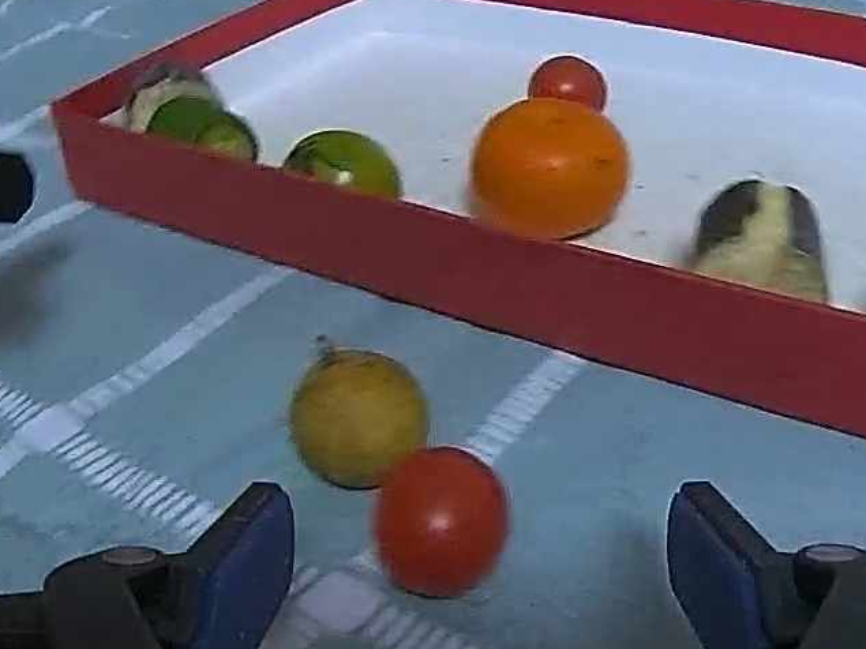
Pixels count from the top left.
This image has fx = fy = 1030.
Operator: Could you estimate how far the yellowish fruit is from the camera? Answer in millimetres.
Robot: 200 mm
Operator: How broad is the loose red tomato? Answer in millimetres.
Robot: 25 mm
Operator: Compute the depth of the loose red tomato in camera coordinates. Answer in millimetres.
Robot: 176 mm
